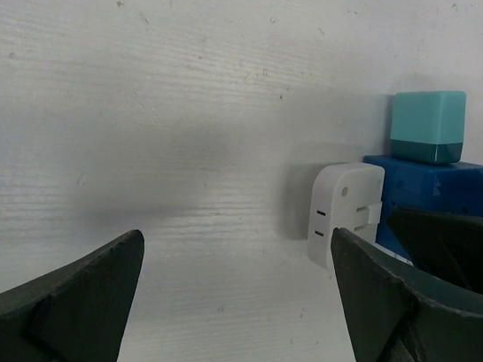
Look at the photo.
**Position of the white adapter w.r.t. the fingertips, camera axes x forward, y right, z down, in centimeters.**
(5.7, 6.1, -1.6)

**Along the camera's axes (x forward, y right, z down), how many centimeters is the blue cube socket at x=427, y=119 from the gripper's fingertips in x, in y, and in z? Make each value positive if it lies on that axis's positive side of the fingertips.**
(6.6, 11.4, -6.0)

